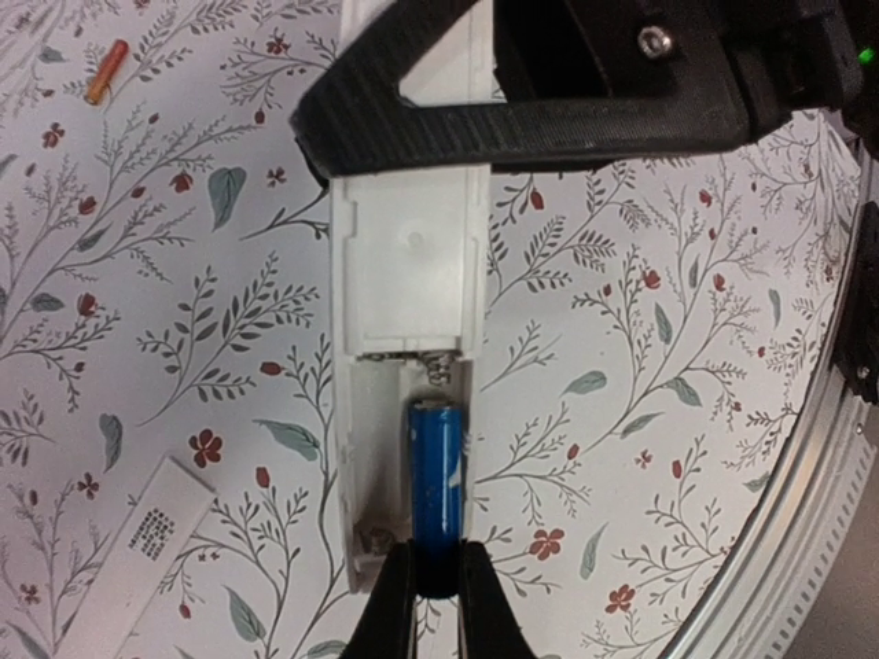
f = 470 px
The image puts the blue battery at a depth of 9.0 centimeters.
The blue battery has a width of 1.0 centimeters.
